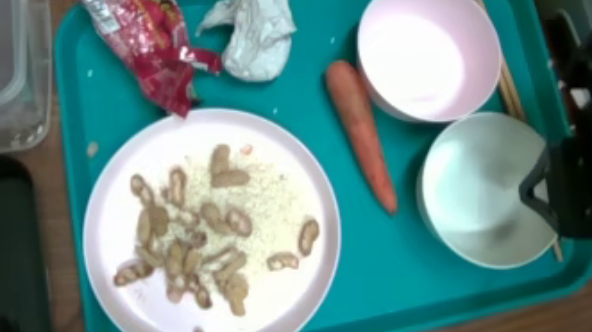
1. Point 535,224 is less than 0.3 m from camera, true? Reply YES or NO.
NO.
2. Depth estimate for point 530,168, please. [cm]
Around 45.7 cm.
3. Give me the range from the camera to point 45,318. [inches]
Around 16.5 in.
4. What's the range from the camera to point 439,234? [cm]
Around 43.0 cm.
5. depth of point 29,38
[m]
Around 0.369 m.
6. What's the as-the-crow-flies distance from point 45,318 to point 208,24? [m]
Around 0.251 m.
